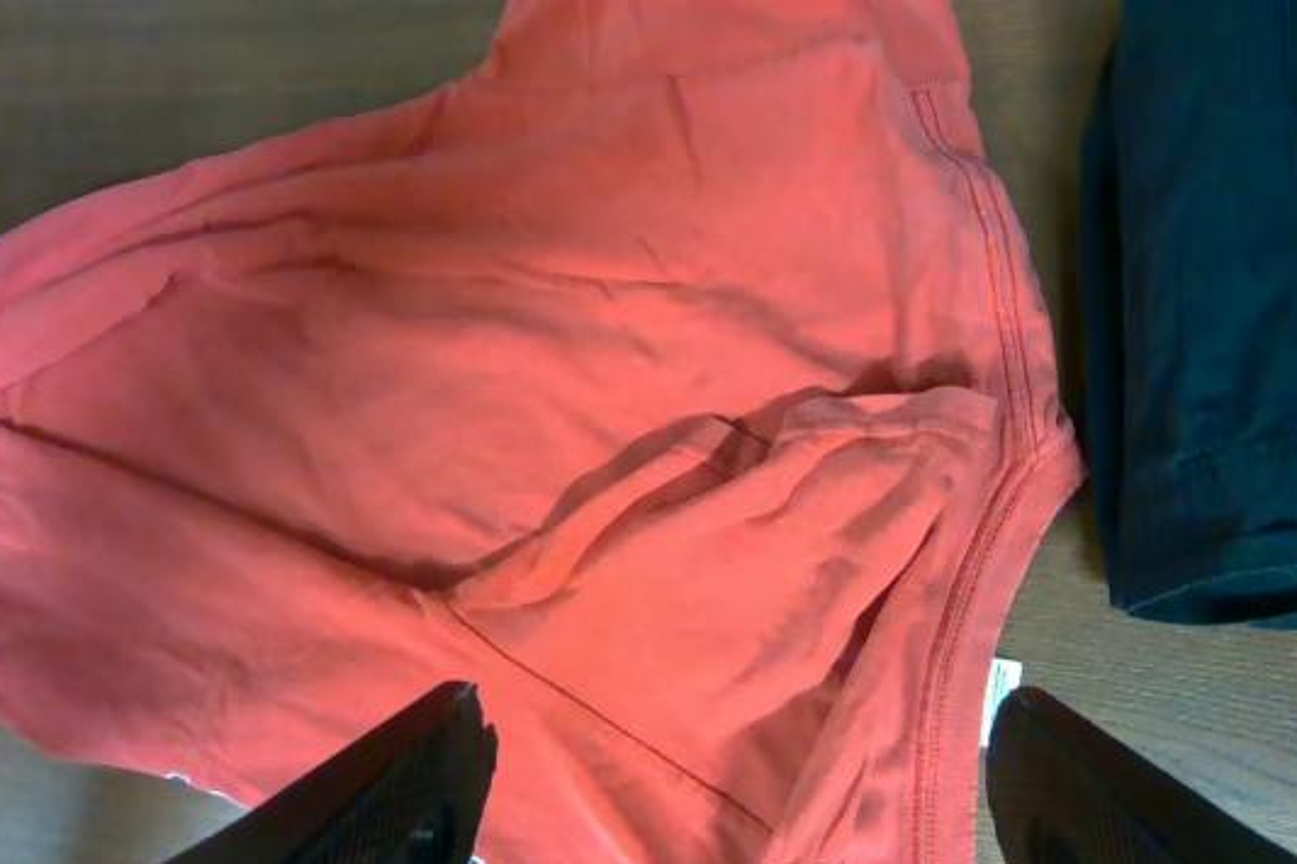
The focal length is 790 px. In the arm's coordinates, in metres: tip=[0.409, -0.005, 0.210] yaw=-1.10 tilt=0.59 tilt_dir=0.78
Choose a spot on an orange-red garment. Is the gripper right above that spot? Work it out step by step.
Orange-red garment: pixel (519, 390)
Spot straight below the gripper: (850, 603)
Error right in the image ~ -0.140 m
Error up in the image ~ 0.086 m
Image right, in the arm's axes = (cos(yaw), sin(yaw)) = (cos(-1.10), sin(-1.10)) = (0.454, -0.891)
Image up, in the arm's axes = (-sin(yaw), cos(yaw)) = (0.891, 0.454)
Move = error right * image right + error up * image up = -0.140 * (0.454, -0.891) + 0.086 * (0.891, 0.454) = (0.013, 0.164) m
New position = tip + move = (0.409, -0.005) + (0.013, 0.164) = (0.422, 0.159) m
Length of the move = sqrt(0.013**2 + 0.164**2) = 0.165 m
Lined up (within 0.02 m)? 0.165 >= 0.02, so no
